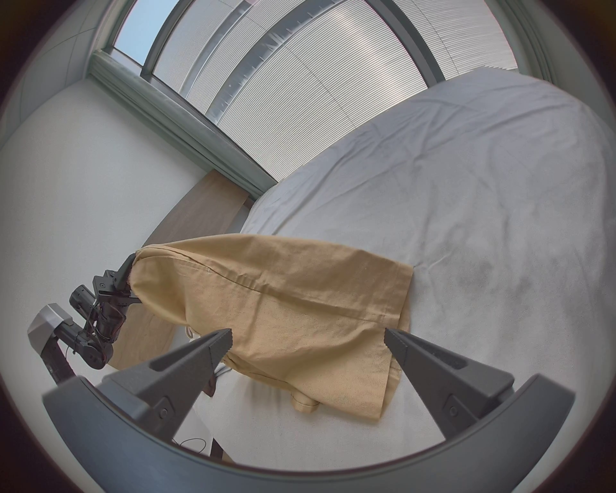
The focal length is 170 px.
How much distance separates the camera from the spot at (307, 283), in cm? Roughly 22.6cm from the viewpoint.
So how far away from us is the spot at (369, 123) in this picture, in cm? It's roughly 74.8cm from the lens.
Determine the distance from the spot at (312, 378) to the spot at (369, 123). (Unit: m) About 1.071m.
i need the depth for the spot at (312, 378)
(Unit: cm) About 19.1cm from the camera.
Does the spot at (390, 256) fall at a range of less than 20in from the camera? yes
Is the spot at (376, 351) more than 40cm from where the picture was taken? no
